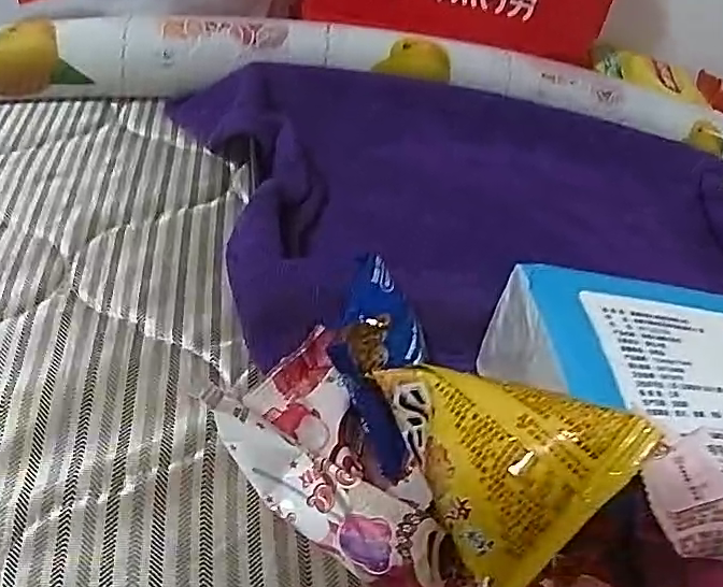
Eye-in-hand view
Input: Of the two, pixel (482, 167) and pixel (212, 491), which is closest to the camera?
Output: Pixel (212, 491)
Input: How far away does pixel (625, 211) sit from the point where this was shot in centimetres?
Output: 42.1 cm
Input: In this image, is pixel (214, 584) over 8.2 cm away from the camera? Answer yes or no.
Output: Yes
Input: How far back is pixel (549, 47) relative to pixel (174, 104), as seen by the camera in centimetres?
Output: 7.7 cm
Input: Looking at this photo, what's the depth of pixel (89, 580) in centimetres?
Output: 17.8 cm
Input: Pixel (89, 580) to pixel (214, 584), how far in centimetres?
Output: 4.0 cm
